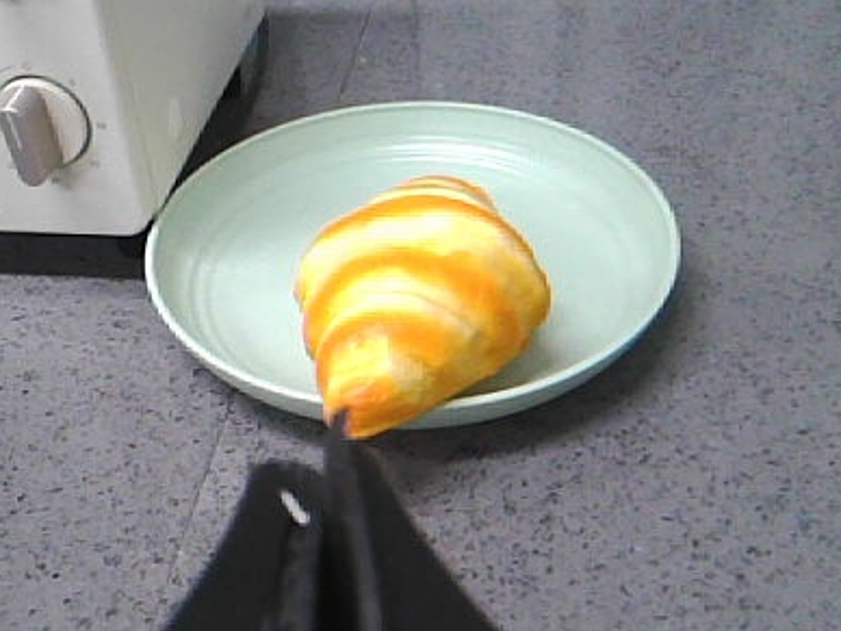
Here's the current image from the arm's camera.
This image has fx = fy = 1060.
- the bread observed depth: 31.6 centimetres
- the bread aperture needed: 7.8 centimetres
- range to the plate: 43.5 centimetres
